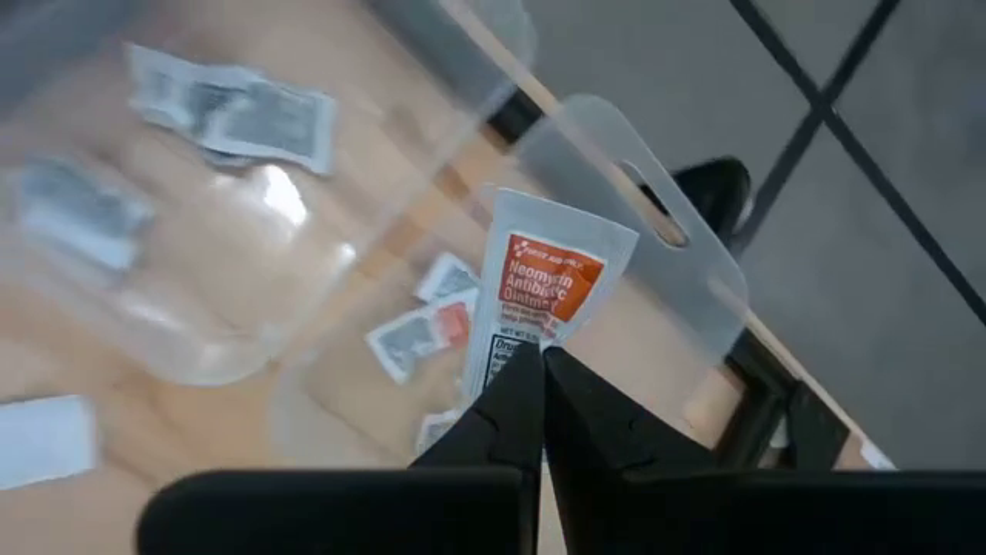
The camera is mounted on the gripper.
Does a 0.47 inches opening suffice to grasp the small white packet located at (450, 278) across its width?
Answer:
Nope
